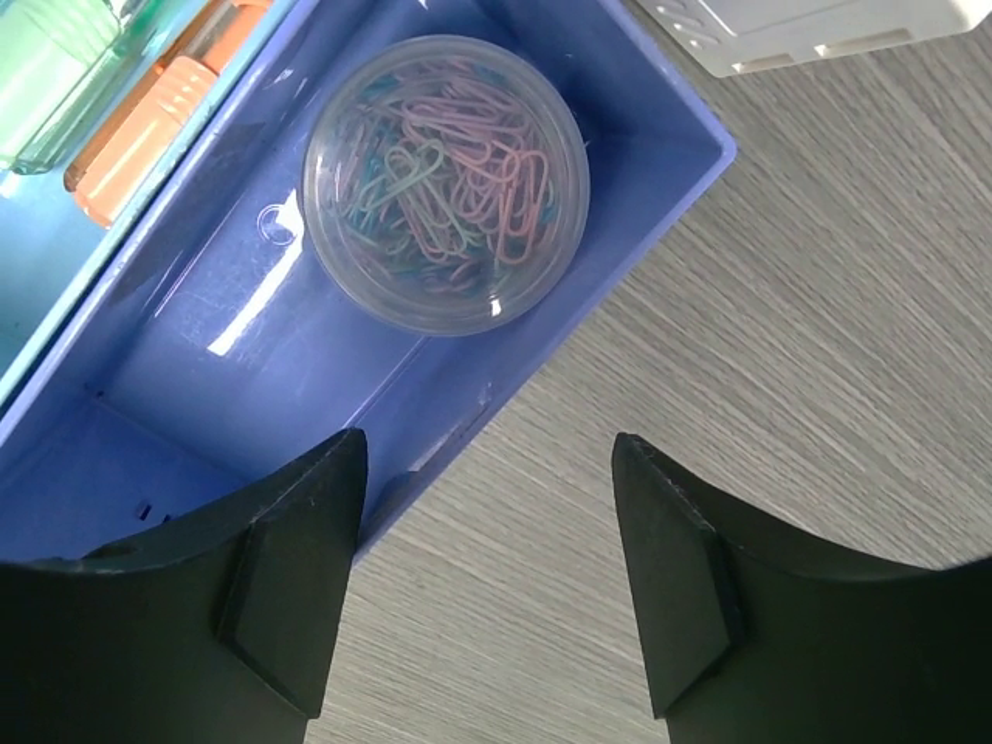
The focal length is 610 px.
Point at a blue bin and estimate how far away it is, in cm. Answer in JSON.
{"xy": [214, 355], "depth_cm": 18.3}
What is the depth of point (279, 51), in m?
0.098
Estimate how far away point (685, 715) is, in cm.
9.1
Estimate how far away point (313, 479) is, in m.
0.108
